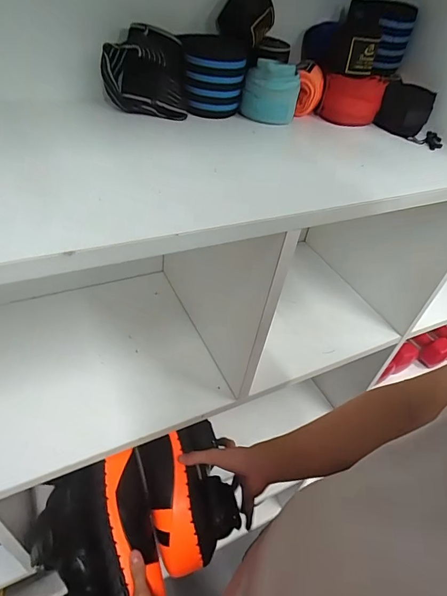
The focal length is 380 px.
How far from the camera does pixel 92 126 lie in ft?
1.482

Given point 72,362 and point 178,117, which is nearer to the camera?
point 178,117

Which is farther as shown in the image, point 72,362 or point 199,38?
point 72,362

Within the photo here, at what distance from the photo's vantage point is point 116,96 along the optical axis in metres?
0.458

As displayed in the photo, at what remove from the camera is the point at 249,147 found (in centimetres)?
49.2

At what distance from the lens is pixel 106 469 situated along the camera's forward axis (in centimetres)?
56.1

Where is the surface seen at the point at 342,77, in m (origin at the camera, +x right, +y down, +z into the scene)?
(0.160, -0.296, 0.509)

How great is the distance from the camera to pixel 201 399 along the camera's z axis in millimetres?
556

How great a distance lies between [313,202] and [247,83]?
17.7 cm

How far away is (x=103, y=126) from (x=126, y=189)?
79mm

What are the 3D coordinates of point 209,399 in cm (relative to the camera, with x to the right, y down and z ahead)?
(-2.0, 14.8, 55.5)

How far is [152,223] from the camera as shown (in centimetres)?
54.1

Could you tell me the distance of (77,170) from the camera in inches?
18.44

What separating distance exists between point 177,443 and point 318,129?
0.521 meters

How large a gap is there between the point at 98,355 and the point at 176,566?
13.23 inches

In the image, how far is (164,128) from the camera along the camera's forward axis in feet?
1.563

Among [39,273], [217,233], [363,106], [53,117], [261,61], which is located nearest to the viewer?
[39,273]

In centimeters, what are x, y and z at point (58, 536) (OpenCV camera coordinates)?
(-23.1, 33.4, 53.2)

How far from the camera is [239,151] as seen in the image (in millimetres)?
492

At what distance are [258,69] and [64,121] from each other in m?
0.246

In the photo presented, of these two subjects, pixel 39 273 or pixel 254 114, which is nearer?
pixel 39 273

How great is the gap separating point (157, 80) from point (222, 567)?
1.364 m

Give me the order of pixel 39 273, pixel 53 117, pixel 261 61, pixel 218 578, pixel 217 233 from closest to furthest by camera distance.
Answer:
pixel 39 273
pixel 217 233
pixel 53 117
pixel 261 61
pixel 218 578
